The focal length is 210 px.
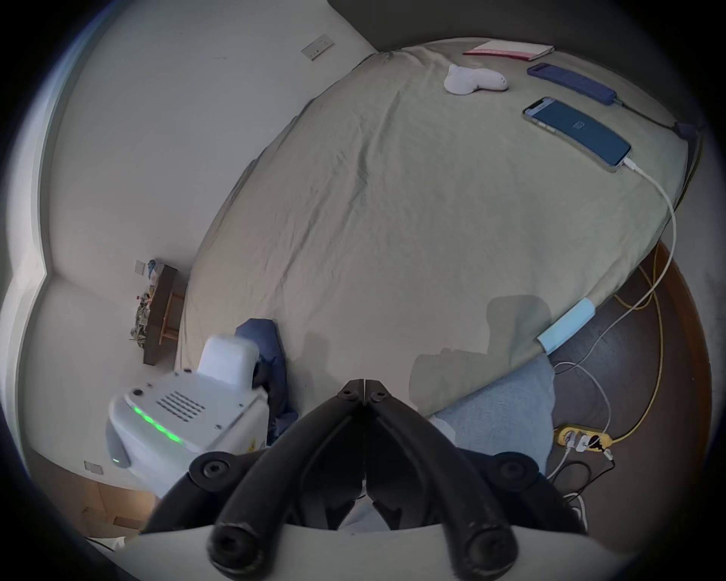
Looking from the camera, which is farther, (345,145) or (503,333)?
(345,145)

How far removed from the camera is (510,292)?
14.3 centimetres

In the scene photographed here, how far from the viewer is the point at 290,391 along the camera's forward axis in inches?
9.99

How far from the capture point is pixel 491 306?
0.488 ft

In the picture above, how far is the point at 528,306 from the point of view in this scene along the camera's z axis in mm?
131

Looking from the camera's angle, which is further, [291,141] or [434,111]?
[291,141]

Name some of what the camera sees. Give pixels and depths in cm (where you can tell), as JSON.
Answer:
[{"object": "power strip", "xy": [582, 437]}, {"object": "pink booklet", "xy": [508, 51]}, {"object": "shirt", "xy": [272, 345], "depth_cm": 27.6}, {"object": "dark blue case", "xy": [570, 83]}, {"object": "small wooden table", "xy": [162, 311]}, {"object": "cable", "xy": [653, 181]}]

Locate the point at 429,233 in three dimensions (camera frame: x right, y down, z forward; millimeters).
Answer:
(67, -57, 205)

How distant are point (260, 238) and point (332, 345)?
0.38 metres

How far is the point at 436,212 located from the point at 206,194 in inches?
64.04

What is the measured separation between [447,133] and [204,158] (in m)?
1.50

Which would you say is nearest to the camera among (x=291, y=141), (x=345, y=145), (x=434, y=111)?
(x=434, y=111)

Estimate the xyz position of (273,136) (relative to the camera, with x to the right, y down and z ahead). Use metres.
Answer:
(-0.564, -0.974, 1.053)

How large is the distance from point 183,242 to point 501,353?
6.600 feet

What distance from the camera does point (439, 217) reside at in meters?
0.20

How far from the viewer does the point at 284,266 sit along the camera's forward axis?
35.9 cm

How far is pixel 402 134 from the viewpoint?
0.29 metres

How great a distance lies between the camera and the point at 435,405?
0.15 meters
